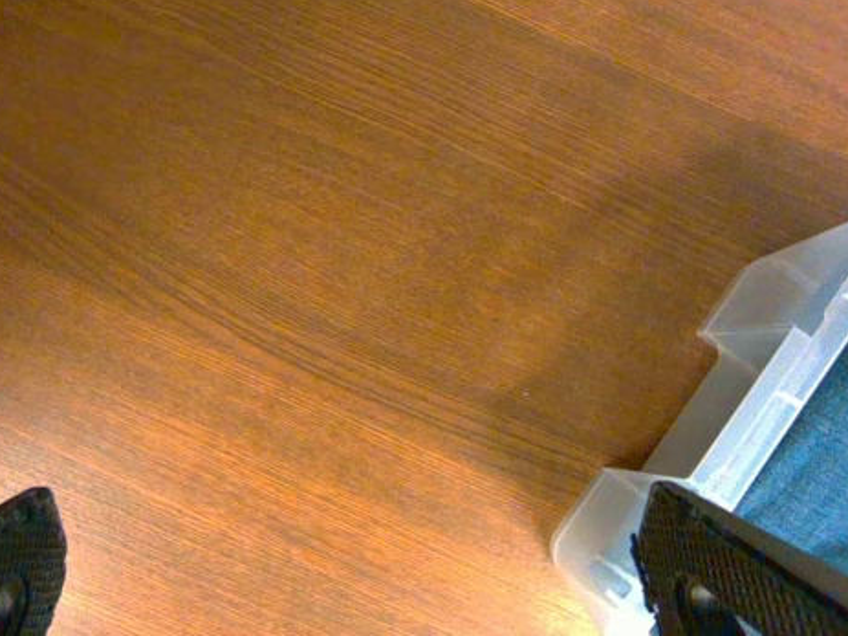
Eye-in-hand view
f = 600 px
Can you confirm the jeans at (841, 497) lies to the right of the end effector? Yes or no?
Yes.
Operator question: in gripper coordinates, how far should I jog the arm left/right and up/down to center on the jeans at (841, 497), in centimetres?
The alignment correction needed for the jeans at (841, 497) in the end effector's frame is 23.0cm to the right and 13.1cm down.
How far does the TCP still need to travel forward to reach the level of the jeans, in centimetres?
The along-axis distance from the fingertips to the jeans works out to 14.1cm.
